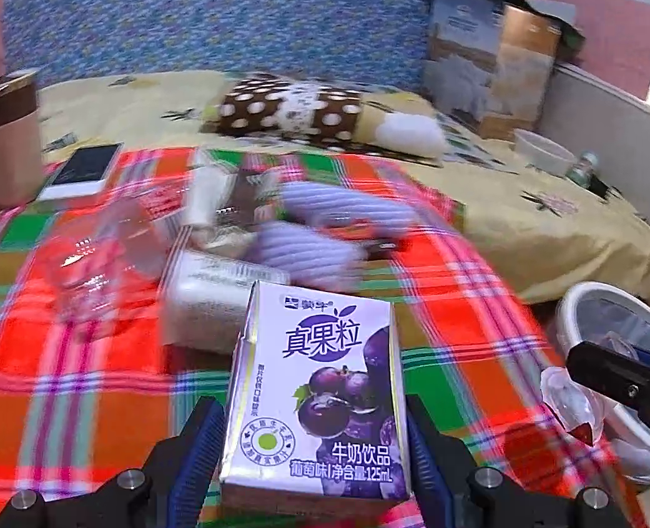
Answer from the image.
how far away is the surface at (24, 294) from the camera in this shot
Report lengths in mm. approx. 209mm
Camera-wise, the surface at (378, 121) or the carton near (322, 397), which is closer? the carton near (322, 397)
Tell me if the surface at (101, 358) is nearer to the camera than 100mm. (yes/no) no
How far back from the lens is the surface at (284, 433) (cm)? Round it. approx. 9cm
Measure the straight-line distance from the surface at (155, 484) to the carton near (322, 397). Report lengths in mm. approx. 51mm
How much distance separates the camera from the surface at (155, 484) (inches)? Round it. approx. 3in
